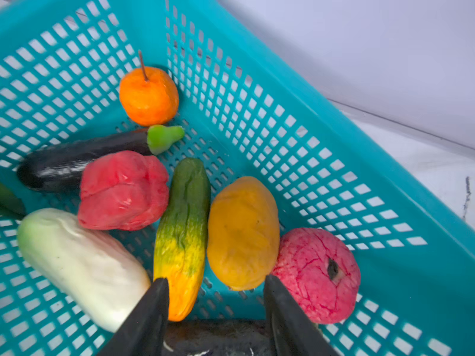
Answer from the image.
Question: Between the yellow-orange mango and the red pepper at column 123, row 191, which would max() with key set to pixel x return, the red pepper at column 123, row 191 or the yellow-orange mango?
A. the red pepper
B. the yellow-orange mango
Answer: B

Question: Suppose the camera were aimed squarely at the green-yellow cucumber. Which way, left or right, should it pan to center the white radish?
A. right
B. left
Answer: B

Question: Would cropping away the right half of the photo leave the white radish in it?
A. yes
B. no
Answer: A

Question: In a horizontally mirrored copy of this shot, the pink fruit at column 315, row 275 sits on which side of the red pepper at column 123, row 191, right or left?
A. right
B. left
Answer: B

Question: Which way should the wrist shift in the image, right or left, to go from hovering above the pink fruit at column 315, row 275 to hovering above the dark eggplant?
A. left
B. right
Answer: A

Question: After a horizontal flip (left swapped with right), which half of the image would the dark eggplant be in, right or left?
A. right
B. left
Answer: A

